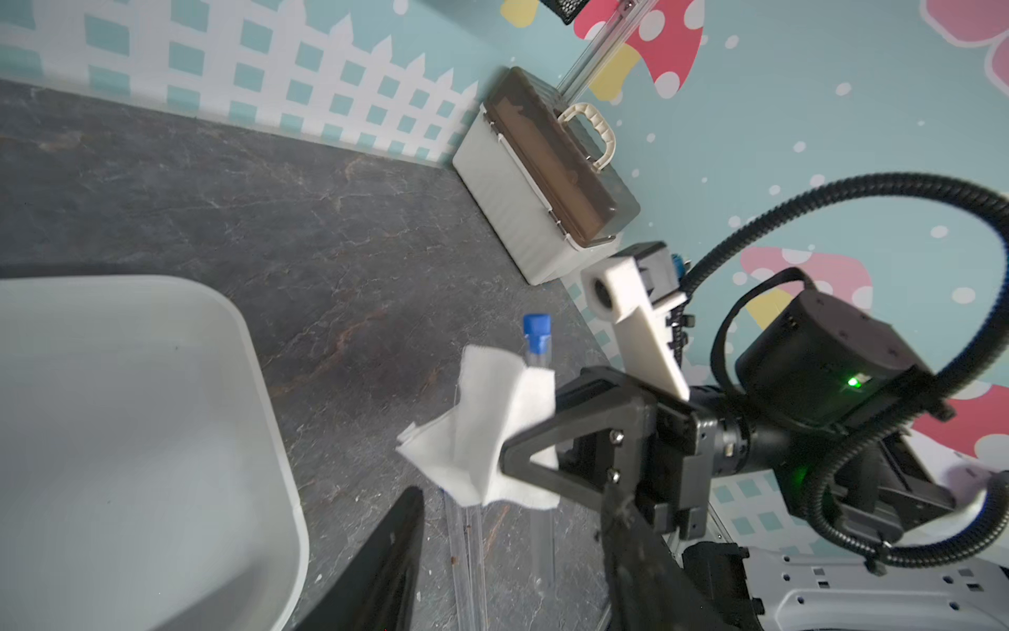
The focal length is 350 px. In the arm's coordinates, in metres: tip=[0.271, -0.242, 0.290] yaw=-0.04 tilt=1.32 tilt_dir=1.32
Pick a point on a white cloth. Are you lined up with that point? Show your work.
White cloth: pixel (481, 433)
Spot straight below the gripper: (292, 600)
Error right in the image: about 0.039 m
Error up in the image: about 0.060 m
Image right, in the arm's axes = (cos(yaw), sin(yaw)) = (cos(-0.04), sin(-0.04)) = (0.999, -0.040)
Image up, in the arm's axes = (-sin(yaw), cos(yaw)) = (0.040, 0.999)
Move = error right * image right + error up * image up = 0.039 * (0.999, -0.040) + 0.060 * (0.040, 0.999) = (0.041, 0.058) m
New position = tip + move = (0.271, -0.242) + (0.041, 0.058) = (0.312, -0.184) m
Length of the move = sqrt(0.041^2 + 0.058^2) = 0.071 m
Lined up (within 0.02 m)? 0.071 >= 0.02, so no
